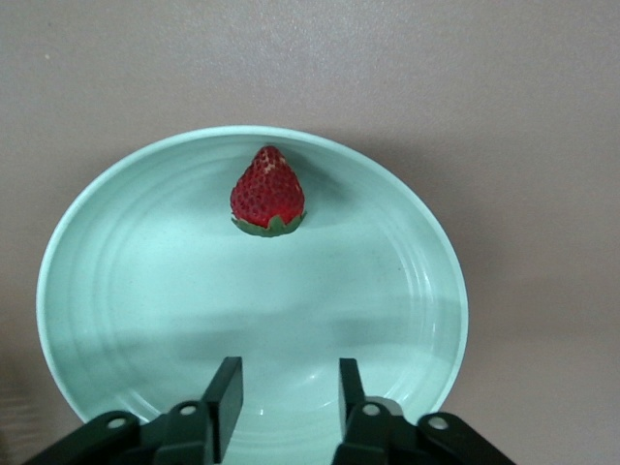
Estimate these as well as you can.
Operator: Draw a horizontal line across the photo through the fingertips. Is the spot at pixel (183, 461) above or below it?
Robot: In the photo, the spot at pixel (183, 461) is below the fingertips.
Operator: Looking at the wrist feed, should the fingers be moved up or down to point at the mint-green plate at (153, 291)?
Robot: Up.
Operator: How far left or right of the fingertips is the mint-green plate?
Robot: Approximately 7.0 cm left.
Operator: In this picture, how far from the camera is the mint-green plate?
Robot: It's 18.8 cm away.
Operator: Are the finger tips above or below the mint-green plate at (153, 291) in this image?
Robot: The finger tips appear below the mint-green plate at (153, 291) in the image.
